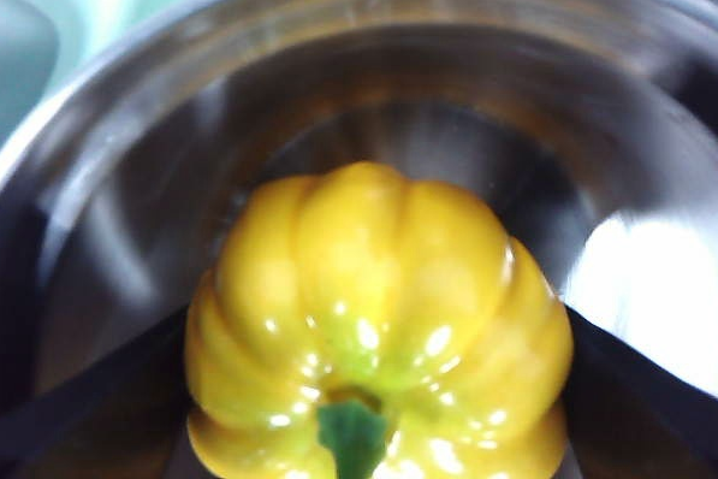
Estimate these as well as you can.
you need to point at the yellow pumpkin at <374, 287> - up or down in your camera picture?

Up.

Please tell me the depth of the yellow pumpkin at <374, 287> as seen from the camera.

80 millimetres.

